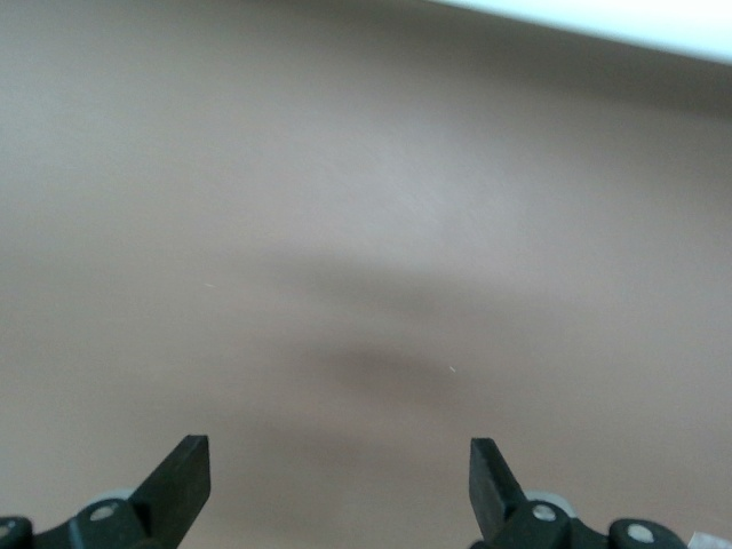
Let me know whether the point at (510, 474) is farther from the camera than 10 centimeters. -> Yes
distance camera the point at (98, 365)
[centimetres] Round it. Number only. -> 51
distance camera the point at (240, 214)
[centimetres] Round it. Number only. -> 47
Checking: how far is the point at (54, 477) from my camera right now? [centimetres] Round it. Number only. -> 53
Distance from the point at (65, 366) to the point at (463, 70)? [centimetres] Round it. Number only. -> 55
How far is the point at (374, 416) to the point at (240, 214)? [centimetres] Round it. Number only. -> 26
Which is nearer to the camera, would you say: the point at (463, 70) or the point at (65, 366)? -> point at (463, 70)
